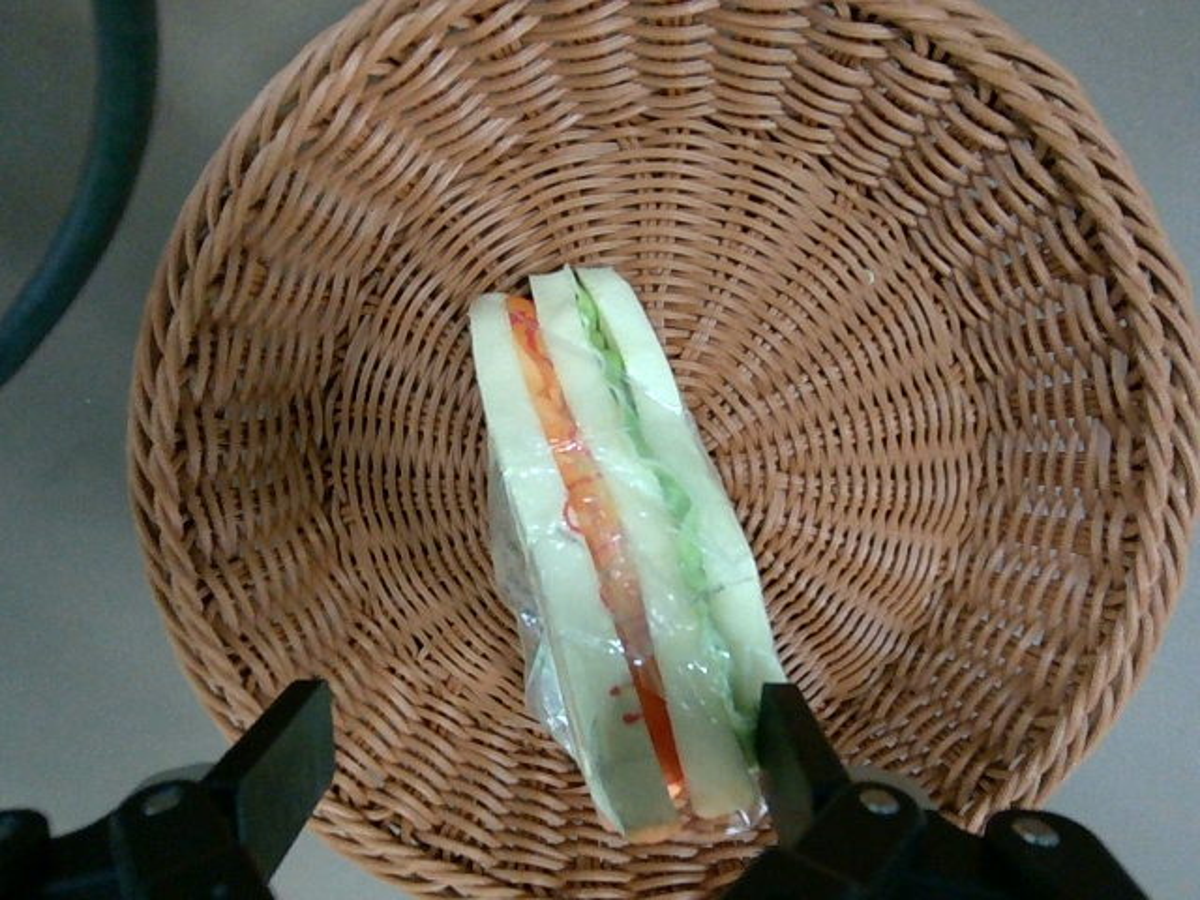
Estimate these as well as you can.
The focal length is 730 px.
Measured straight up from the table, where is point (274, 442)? 2.8 centimetres.
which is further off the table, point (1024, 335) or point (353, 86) Point (353, 86).
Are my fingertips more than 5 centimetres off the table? Yes.
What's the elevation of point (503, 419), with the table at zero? 7.7 centimetres.
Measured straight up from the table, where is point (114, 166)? 0.0 centimetres.
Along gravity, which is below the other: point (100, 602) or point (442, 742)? Point (100, 602).
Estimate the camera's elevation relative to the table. 24.8 centimetres.
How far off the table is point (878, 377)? 1.7 centimetres.
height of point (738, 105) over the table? 1.9 centimetres.
